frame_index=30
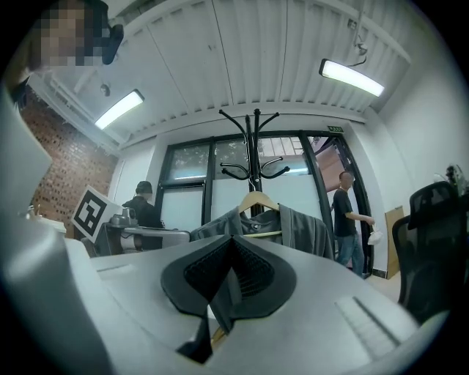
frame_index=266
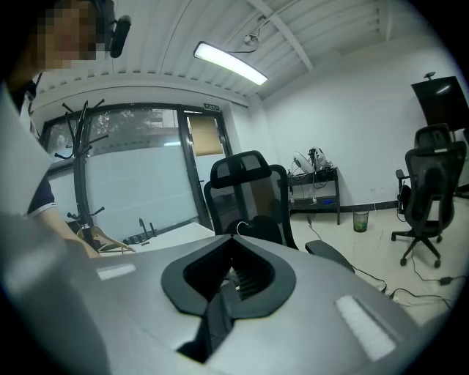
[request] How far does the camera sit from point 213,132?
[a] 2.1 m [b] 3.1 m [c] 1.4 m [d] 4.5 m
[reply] [a]
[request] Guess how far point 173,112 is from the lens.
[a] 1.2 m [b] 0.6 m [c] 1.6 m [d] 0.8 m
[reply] [c]
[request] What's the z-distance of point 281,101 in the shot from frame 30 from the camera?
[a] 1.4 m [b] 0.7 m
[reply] [a]
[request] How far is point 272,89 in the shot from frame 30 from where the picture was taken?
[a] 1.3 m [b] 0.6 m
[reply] [a]
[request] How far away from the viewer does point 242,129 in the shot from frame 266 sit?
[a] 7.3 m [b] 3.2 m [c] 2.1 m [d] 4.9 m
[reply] [c]
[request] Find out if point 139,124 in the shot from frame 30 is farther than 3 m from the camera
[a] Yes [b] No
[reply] [b]
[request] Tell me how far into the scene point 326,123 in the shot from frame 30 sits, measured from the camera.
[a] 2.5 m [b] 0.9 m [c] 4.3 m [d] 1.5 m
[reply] [d]
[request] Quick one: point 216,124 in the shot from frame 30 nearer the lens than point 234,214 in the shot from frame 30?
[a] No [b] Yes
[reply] [a]
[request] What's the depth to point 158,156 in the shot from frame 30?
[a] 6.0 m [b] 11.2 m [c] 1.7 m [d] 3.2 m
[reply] [c]
